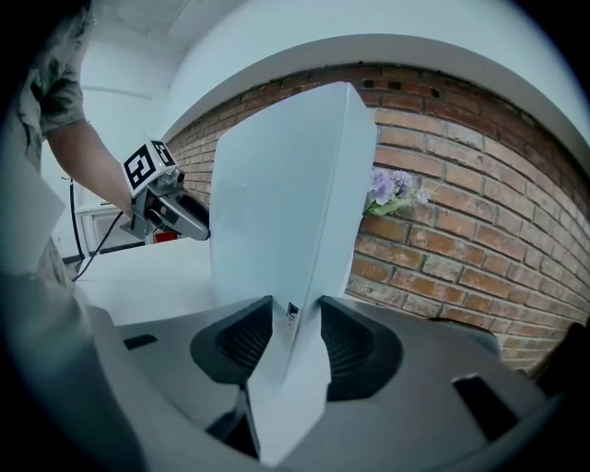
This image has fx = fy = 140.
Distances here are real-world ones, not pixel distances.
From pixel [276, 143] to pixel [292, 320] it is 13.5 centimeters.
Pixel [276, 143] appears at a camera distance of 9.6 centimeters.
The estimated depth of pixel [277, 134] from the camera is 9.5 centimeters.
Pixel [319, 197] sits 7.7 centimeters from the camera.
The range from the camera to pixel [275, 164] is 9.7 centimeters.
